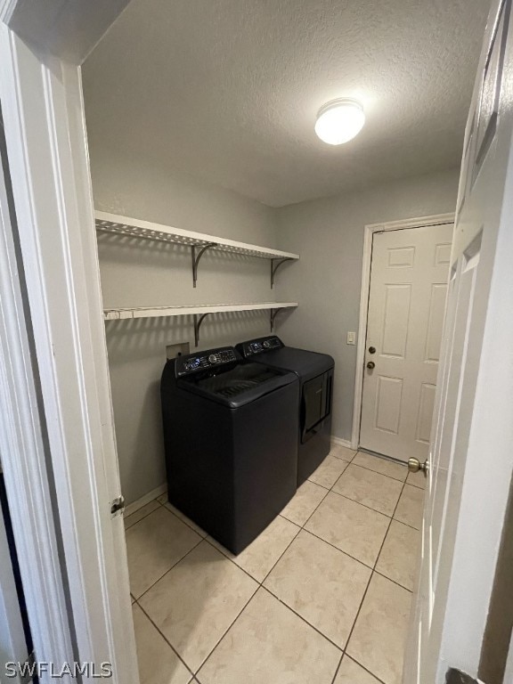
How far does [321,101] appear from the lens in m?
1.25

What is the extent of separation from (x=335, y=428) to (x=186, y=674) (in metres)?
2.01

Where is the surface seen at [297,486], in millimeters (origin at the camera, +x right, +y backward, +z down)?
(312, -2045, 1114)

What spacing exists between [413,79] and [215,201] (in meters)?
1.44

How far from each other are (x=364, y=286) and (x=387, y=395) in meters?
1.00

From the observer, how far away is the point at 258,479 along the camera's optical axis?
1.59 meters

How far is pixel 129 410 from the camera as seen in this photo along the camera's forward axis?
5.84ft

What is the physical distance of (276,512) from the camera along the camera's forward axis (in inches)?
71.4

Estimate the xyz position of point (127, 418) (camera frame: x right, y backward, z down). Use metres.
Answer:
(-0.86, -1.78, 0.51)

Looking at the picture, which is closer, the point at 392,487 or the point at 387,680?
the point at 387,680

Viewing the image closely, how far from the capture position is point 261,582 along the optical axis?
55.5 inches

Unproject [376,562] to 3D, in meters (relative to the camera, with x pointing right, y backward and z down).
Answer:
(0.69, -1.52, 1.26)

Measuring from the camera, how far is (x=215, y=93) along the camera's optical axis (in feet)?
3.87

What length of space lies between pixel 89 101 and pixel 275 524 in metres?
2.54

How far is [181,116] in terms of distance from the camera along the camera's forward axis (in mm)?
1326

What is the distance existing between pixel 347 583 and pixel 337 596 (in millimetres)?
95

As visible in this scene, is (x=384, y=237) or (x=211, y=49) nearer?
(x=211, y=49)

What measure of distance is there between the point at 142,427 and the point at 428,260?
248 cm

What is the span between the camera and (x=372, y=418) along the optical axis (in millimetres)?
2475

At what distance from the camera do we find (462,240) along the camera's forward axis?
0.59 meters

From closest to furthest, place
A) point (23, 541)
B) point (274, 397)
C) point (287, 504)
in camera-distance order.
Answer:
1. point (23, 541)
2. point (274, 397)
3. point (287, 504)

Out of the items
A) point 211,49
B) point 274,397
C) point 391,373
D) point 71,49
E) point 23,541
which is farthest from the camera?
point 391,373

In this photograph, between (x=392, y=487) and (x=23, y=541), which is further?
(x=392, y=487)
